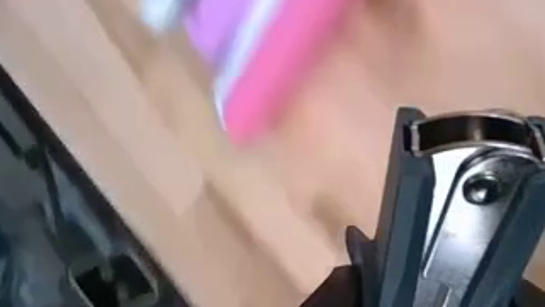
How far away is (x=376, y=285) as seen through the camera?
0.267 ft

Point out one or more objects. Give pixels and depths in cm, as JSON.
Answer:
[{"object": "blue-grey staple remover", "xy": [467, 253], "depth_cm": 7.2}]

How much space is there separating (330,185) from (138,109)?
152 mm

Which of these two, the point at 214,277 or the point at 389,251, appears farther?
the point at 214,277

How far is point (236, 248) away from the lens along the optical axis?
0.350 meters

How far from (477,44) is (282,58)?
86mm

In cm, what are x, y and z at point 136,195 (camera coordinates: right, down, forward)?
(-9.2, 3.0, 40.4)

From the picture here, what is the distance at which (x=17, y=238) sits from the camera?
1.468 metres

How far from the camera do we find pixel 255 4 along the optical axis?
252mm

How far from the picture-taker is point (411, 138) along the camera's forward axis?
0.069m

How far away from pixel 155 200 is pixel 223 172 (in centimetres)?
7.5

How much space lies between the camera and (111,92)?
0.392 meters

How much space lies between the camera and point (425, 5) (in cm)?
23.1

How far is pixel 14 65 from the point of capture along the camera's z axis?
0.463 m

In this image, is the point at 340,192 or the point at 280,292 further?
the point at 280,292

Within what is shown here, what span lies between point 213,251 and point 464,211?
31.0 centimetres

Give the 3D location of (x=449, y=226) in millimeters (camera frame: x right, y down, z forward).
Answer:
(23, 10, 69)

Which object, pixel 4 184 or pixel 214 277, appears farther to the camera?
pixel 4 184
